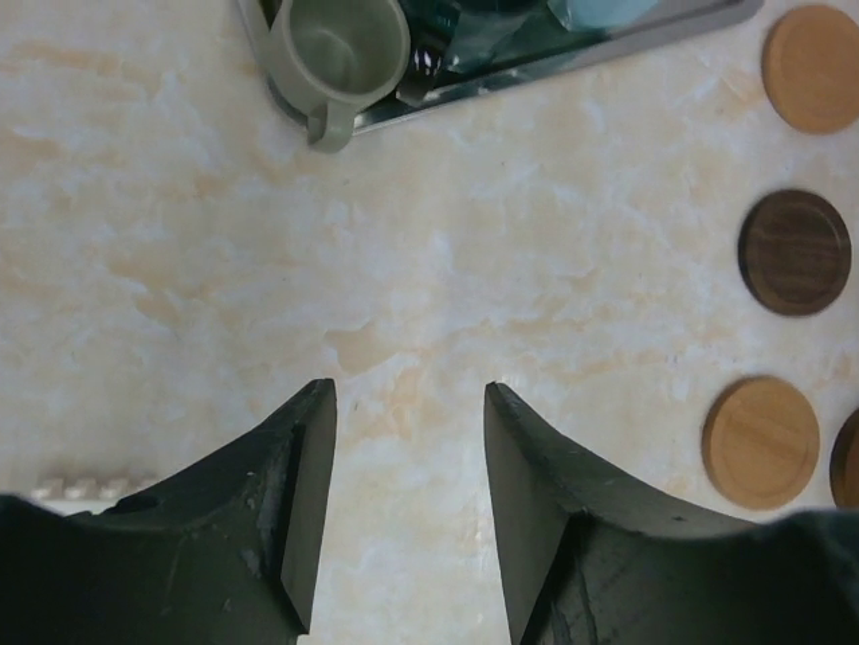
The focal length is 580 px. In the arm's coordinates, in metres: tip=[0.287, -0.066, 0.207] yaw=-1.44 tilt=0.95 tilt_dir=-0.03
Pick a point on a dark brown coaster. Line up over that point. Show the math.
Dark brown coaster: pixel (792, 235)
Going straight down, the gripper lands at: (332, 375)
Gap right in the image ~ 0.315 m
Gap up in the image ~ 0.095 m
Image right, in the arm's axes = (cos(yaw), sin(yaw)) = (cos(-1.44), sin(-1.44)) = (0.130, -0.991)
Image up, in the arm's axes = (-sin(yaw), cos(yaw)) = (0.991, 0.130)
Move = gap right * image right + gap up * image up = 0.315 * (0.130, -0.991) + 0.095 * (0.991, 0.130) = (0.135, -0.300) m
New position = tip + move = (0.287, -0.066) + (0.135, -0.300) = (0.422, -0.366) m
Length of the move = sqrt(0.135**2 + (-0.300)**2) = 0.329 m
Lined up before moving (within 0.02 m)? 0.329 >= 0.02, so no
